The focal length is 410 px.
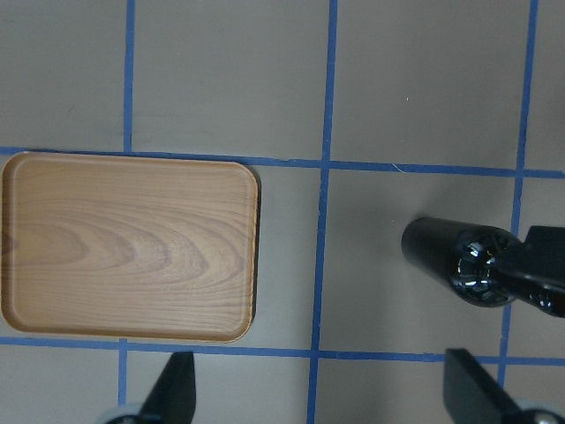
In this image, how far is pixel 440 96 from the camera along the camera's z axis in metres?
0.503

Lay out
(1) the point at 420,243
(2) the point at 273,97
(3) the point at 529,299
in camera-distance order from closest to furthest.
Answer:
(3) the point at 529,299
(1) the point at 420,243
(2) the point at 273,97

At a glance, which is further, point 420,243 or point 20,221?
point 20,221

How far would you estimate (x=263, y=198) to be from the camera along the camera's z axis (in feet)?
1.668

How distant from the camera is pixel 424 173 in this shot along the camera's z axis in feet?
1.672

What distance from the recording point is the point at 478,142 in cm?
50.8

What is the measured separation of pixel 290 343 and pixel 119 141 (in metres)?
0.329

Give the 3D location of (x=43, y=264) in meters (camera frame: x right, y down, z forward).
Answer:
(-0.300, 0.063, 0.508)

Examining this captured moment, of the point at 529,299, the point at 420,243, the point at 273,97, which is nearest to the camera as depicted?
the point at 529,299

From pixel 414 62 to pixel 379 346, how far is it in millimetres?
358

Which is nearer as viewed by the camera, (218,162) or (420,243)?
(420,243)

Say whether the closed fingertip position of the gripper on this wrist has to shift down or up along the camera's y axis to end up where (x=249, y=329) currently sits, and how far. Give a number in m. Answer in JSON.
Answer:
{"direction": "down", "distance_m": 0.090}

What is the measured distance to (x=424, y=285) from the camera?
52.0 cm

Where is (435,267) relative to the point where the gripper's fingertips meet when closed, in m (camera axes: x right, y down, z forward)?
(0.133, -0.006, 0.236)

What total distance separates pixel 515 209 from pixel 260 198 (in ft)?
1.049

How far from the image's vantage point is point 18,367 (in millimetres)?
519

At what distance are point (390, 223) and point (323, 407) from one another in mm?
253

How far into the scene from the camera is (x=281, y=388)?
52.6cm

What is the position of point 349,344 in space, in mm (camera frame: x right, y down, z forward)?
(82, 168, 523)

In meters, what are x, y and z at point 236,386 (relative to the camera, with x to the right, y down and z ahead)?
(-0.062, 0.221, 0.525)

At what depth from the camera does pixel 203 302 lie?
0.515 m

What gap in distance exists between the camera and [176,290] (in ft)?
1.684

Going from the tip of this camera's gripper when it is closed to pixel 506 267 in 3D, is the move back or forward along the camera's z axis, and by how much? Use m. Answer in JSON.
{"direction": "forward", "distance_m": 0.162}

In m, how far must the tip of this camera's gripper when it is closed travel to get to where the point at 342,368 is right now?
0.396

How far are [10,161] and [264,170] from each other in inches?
12.14

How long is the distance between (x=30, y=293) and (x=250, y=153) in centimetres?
32.6
